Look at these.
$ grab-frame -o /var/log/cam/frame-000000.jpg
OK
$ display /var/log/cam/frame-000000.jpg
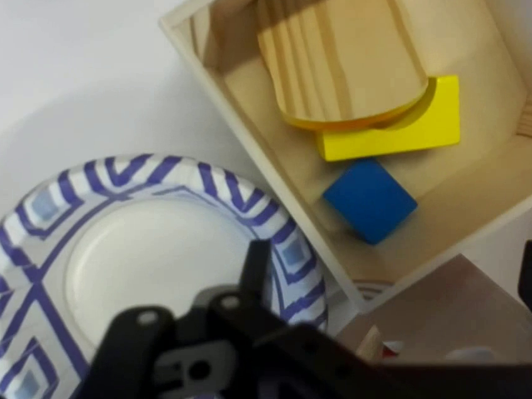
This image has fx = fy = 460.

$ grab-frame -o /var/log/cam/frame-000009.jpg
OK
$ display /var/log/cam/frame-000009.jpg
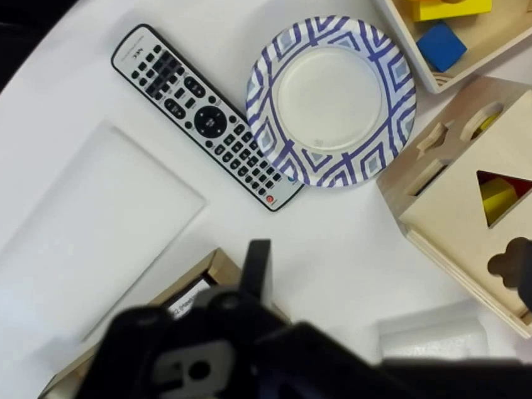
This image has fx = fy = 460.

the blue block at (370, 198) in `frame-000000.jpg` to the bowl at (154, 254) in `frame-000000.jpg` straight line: 10.6 centimetres
